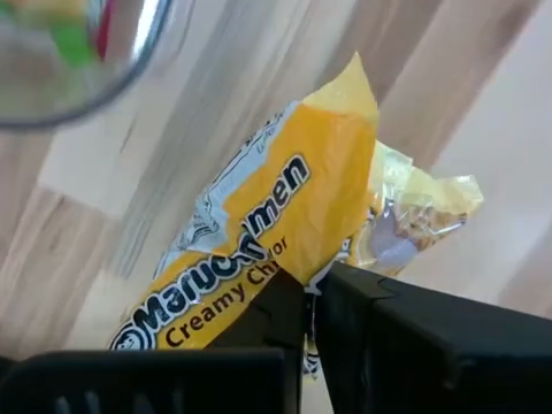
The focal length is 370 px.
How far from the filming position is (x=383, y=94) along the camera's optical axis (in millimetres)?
183

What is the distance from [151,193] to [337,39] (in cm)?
11.4

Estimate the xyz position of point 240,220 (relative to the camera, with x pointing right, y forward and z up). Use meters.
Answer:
(-0.010, 0.103, -0.004)

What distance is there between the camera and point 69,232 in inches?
7.07

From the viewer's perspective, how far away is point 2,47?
151 mm

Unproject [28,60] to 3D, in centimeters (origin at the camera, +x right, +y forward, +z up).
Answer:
(-10.5, 15.5, 6.2)

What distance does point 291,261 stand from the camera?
0.316 feet

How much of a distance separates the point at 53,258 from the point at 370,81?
0.18 meters

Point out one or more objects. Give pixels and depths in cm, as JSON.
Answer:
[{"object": "yellow Creamy Chicken packet", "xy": [257, 248], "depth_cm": 10.0}]

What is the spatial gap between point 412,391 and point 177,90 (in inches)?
6.21

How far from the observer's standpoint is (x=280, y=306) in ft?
0.24

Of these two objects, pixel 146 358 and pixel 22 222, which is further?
pixel 22 222

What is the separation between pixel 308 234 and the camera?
9.7cm

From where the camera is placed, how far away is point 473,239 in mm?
212

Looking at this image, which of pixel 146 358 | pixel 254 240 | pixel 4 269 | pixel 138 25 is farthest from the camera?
pixel 4 269

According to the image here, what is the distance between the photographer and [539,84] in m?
0.19

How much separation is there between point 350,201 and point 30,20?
0.15 metres

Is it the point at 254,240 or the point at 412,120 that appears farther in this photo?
the point at 412,120
